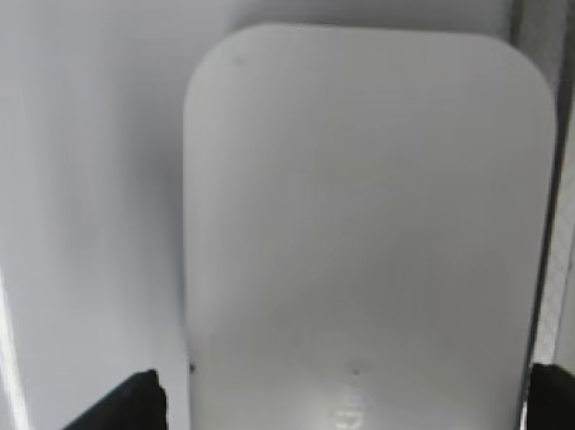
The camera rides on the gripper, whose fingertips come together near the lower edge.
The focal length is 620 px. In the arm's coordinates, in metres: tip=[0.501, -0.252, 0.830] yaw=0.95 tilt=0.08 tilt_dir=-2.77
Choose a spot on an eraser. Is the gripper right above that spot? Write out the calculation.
Eraser: at (364, 292)
Spot straight below the gripper: (342, 411)
Offset right in the picture ≈ 0.004 m
Offset up in the picture ≈ 0.025 m
Picture right, in the arm's axes = (cos(yaw), sin(yaw)) = (cos(0.95), sin(0.95)) = (0.582, 0.813)
Picture up, in the arm's axes = (-sin(yaw), cos(yaw)) = (-0.813, 0.582)
Move = offset right · picture right + offset up · picture up = 0.004 · (0.582, 0.813) + 0.025 · (-0.813, 0.582) = (-0.018, 0.018) m
Goal = tip + move = (0.501, -0.252) + (-0.018, 0.018) = (0.483, -0.234) m
Length of the move = √((-0.018)² + 0.018²) = 0.025 m
Lined up (within 0.02 m)? 0.025 ≥ 0.02, so no
